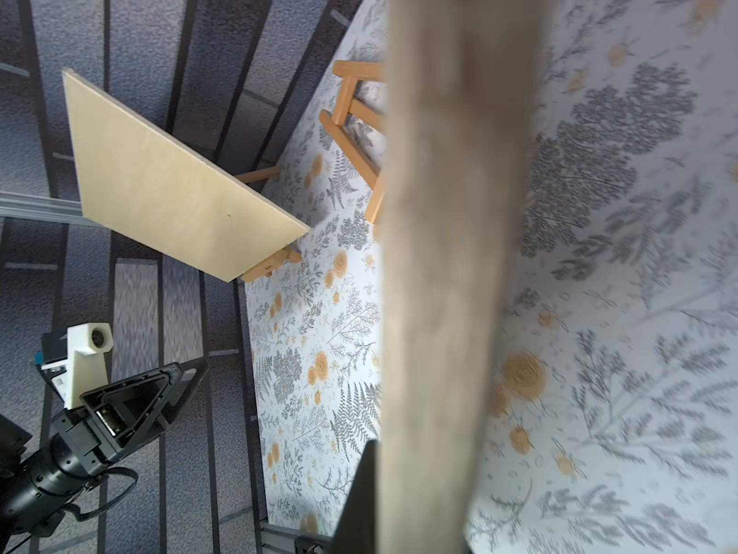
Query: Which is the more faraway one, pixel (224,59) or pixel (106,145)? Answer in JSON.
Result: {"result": "pixel (224,59)"}
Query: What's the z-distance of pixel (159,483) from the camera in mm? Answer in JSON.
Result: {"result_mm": 688}
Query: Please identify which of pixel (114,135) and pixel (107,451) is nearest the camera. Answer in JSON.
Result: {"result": "pixel (107,451)"}
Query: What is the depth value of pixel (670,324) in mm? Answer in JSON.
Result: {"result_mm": 186}
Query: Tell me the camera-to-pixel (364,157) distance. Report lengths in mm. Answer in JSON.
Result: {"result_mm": 443}
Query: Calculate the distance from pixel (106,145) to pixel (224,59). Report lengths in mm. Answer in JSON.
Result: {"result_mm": 253}
